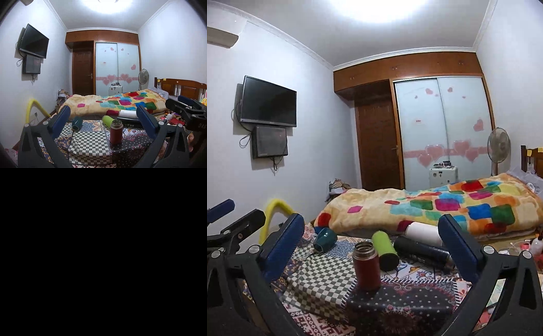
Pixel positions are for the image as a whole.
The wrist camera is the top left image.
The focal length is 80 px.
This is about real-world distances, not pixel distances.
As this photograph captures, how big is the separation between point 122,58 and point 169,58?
1519mm

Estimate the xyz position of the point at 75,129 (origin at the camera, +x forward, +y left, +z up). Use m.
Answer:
(0.416, 0.177, -0.295)

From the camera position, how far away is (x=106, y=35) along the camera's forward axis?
2.295m

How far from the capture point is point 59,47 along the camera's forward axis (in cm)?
189.6

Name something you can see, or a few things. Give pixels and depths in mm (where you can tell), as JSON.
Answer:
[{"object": "dark red flask", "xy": [116, 132], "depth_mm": 296}, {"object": "colourful quilt", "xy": [116, 103], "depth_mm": 994}, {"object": "patterned cloth", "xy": [90, 145], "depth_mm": 300}, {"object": "yellow tube", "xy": [28, 109]}]

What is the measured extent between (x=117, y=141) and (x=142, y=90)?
54.94 inches

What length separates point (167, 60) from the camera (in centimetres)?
119.8

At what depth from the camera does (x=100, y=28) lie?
222.6 cm

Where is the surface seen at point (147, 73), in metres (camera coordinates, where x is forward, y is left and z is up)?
(1.946, -1.192, 0.266)

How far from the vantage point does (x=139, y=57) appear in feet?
7.995

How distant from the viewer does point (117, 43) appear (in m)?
2.372

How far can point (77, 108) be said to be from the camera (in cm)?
82.0

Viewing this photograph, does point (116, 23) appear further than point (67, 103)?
Yes

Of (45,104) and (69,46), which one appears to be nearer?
(45,104)

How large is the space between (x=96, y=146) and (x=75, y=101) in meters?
0.767

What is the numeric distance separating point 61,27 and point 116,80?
2.446 metres

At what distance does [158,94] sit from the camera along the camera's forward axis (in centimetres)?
121.0

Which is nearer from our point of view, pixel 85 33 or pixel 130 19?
pixel 130 19
